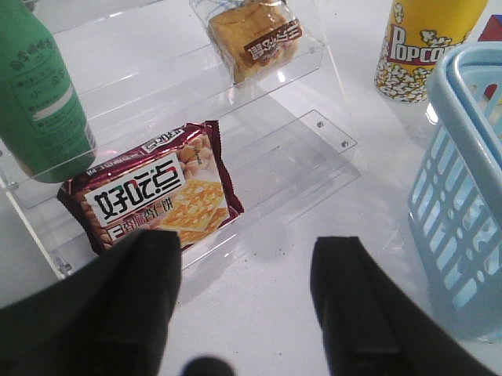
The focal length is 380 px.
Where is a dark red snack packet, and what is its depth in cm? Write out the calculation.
Position in the image: (169, 184)
Opposite edges: (86, 232), (223, 167)
Span in the image = sqrt((223 - 86)^2 + (232 - 167)^2) = 152 px
True span ≈ 13.5 cm
Depth = focal length * true span / span in the image = 380 * 13.5 / 152 = 33.8 cm
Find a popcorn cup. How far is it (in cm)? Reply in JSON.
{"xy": [424, 27], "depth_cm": 47.4}
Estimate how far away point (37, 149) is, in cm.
30.1
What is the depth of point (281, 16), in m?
0.388
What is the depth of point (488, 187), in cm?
24.6
